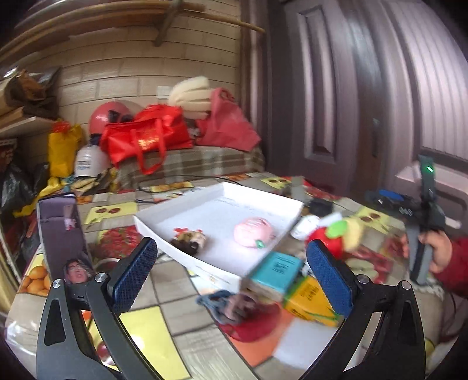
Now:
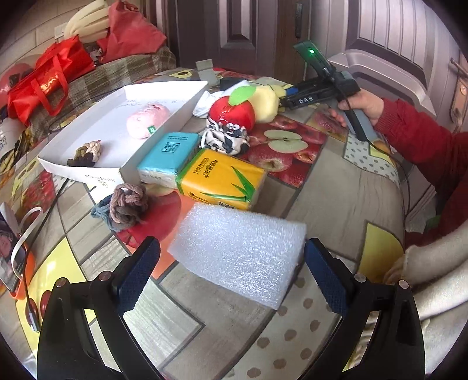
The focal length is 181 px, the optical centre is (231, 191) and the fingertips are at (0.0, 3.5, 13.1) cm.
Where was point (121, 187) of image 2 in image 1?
[244, 294]
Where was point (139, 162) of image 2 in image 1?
[253, 274]
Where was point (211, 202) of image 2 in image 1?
[308, 318]
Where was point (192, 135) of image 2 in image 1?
[295, 259]
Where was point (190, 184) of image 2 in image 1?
[296, 303]
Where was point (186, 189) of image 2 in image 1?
[290, 306]
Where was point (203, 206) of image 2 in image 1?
[302, 321]
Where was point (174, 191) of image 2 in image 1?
[275, 303]
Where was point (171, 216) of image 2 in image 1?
[271, 322]
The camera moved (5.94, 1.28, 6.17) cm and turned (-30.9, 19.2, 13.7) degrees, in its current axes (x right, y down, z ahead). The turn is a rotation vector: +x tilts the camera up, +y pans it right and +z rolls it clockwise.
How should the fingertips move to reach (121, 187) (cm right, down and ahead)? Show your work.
Match in image 1: (244, 294)
Lens distortion: too large to triangulate
Depth ≈ 13.8 cm
Right of the camera ≈ -9.7 cm
Down from the camera ≈ -0.3 cm
From the fingertips = (right, down, depth) − fingertips = (-9.7, -0.3, 13.8) − (0.0, 3.5, 13.1) = (-9.7, -3.8, 0.7) cm
Between the fingers? no
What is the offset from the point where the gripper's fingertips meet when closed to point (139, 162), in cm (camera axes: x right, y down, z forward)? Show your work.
Match in image 1: (253, 274)
Lens distortion: too large to triangulate
Depth ≈ 17.7 cm
Right of the camera ≈ -10.0 cm
Down from the camera ≈ -3.2 cm
From the fingertips = (right, down, depth) − fingertips = (-10.0, -3.2, 17.7) − (0.0, 3.5, 13.1) = (-10.0, -6.7, 4.6) cm
Between the fingers? no
